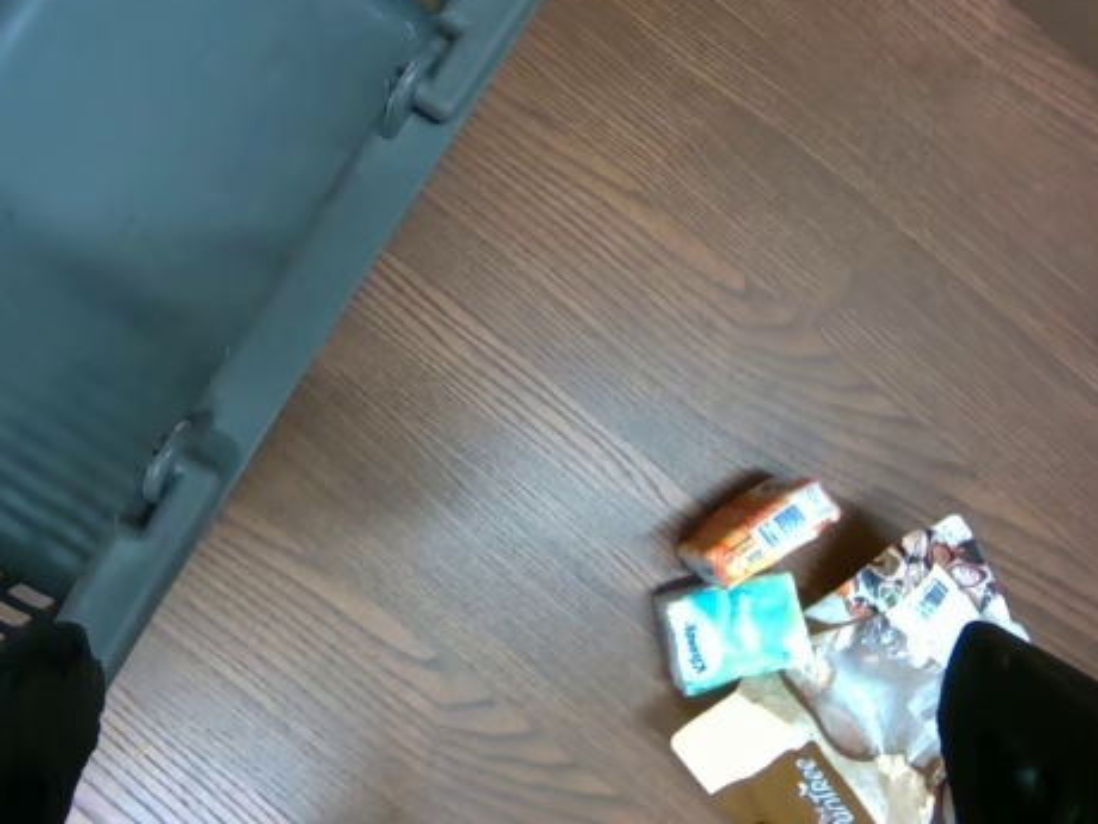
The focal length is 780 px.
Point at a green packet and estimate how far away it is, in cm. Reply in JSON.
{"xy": [733, 629], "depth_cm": 42.5}
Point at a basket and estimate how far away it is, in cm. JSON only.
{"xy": [77, 165], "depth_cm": 40.7}
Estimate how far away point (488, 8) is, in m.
0.173
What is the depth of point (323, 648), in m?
0.434
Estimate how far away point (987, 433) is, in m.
0.475
